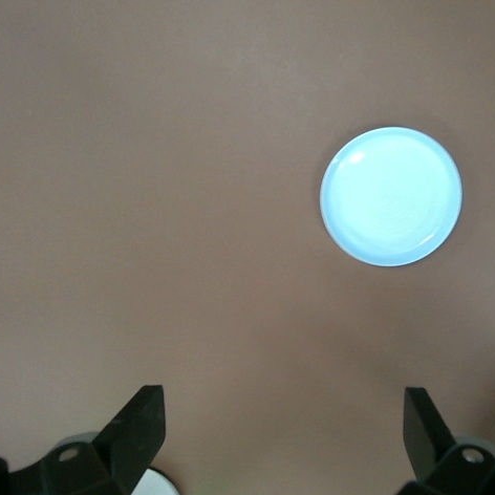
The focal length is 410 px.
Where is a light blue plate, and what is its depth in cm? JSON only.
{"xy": [391, 191], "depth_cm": 55.6}
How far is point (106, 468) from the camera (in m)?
0.108
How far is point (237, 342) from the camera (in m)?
0.625
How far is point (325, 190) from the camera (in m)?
0.560
